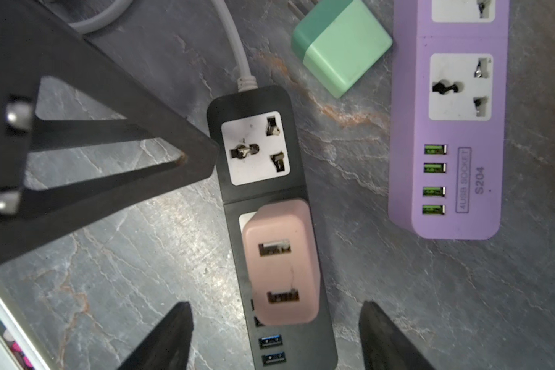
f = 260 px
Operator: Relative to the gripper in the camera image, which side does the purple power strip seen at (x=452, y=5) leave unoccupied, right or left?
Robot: Left.
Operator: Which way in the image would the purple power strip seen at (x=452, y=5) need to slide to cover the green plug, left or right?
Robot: Left.
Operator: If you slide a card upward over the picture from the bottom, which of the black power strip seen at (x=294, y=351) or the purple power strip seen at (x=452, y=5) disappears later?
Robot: The purple power strip.
